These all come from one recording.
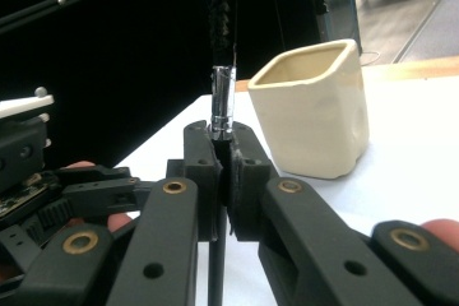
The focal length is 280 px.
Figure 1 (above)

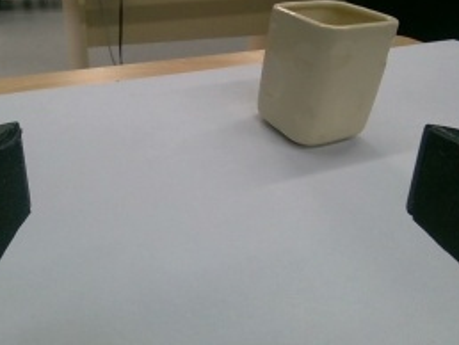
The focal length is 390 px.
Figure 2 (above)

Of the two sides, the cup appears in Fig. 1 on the right.
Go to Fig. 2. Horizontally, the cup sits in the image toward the right.
